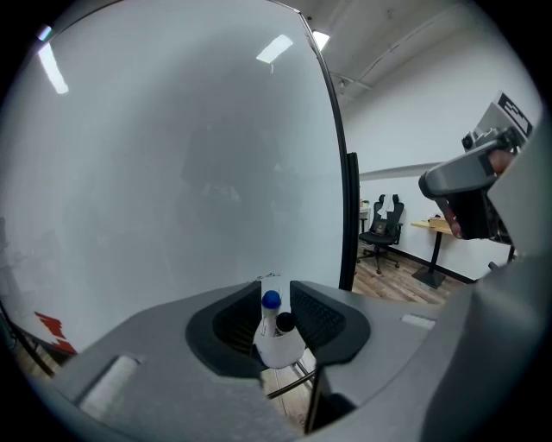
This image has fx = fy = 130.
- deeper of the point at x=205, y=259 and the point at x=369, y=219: the point at x=369, y=219
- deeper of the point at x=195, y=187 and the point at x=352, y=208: the point at x=352, y=208
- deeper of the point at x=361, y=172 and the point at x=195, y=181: the point at x=361, y=172
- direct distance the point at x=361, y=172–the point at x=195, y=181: 321.9 cm
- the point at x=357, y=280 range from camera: 148.9 cm
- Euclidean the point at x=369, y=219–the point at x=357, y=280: 144.2 cm
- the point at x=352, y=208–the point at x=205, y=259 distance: 25.2 cm
